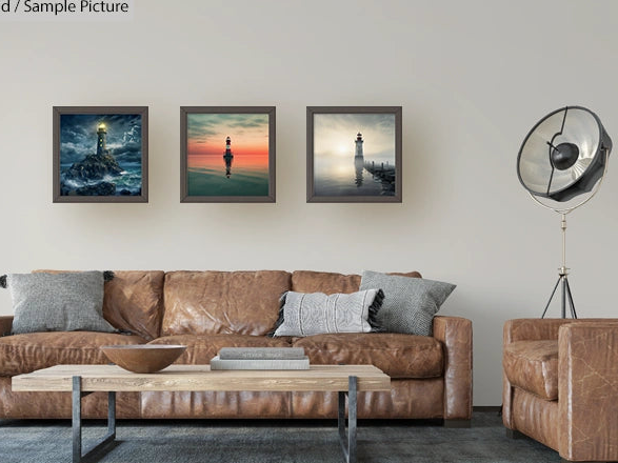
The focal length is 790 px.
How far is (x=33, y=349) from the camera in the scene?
397 cm

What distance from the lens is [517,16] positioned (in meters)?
5.24

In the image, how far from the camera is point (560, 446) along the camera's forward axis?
10.2ft

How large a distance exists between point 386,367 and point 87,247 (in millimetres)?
2191

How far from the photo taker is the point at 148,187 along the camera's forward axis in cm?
511

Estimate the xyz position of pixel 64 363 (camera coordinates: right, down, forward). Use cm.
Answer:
(-124, 67, 398)

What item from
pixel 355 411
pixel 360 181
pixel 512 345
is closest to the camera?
pixel 355 411

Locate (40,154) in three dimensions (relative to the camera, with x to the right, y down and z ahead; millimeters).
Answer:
(-1743, -503, 5086)

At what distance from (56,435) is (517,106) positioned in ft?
11.3

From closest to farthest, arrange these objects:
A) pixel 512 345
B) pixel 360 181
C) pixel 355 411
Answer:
pixel 355 411 → pixel 512 345 → pixel 360 181

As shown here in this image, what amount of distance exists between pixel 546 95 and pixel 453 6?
2.77 ft

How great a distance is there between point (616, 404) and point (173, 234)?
9.79 ft

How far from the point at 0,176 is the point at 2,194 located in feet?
0.39

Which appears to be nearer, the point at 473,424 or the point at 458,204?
the point at 473,424

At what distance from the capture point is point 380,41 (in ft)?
17.1

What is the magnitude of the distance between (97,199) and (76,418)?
2115 millimetres

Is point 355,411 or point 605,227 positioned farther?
point 605,227

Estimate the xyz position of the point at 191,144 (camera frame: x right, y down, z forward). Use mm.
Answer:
(-754, -555, 5035)

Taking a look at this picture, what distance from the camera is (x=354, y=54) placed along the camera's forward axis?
17.0 feet

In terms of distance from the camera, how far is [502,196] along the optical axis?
5.17 m

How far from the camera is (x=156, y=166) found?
16.8 ft

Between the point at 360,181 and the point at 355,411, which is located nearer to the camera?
the point at 355,411

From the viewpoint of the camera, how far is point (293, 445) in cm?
355
